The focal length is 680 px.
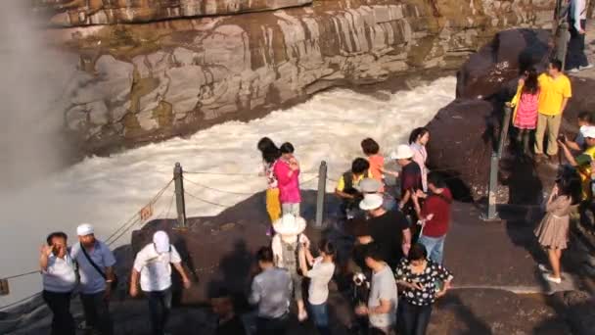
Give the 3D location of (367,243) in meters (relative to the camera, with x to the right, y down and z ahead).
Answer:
(0.62, 0.67, 6.05)

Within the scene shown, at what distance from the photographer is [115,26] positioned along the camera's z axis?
59.1 ft

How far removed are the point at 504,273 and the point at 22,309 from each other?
6.55 m

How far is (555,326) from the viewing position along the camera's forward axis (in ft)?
22.5

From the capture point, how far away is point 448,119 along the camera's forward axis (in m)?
11.8

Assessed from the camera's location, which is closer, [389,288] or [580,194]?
[389,288]

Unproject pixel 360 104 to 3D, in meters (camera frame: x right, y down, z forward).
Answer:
(2.02, -2.02, 21.80)

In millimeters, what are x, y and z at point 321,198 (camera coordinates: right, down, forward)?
(301, 386, 8523)

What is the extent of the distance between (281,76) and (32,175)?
7.70m

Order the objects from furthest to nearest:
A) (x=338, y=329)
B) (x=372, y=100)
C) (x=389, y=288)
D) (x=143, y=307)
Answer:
(x=372, y=100) → (x=143, y=307) → (x=338, y=329) → (x=389, y=288)

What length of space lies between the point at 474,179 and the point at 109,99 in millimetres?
9964

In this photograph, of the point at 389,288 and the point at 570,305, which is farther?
the point at 570,305

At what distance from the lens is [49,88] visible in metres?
16.4

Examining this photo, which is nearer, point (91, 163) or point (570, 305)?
point (570, 305)

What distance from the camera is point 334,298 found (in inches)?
296

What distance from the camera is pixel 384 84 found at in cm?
2355

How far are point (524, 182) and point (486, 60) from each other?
18.7ft

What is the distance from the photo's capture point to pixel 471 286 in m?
8.04

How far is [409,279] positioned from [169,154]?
12.8m

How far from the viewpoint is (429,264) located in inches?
224

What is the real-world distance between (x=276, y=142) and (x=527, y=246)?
11.0 m

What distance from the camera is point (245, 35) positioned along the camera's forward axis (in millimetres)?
19234

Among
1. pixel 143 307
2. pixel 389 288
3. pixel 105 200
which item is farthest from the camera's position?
pixel 105 200
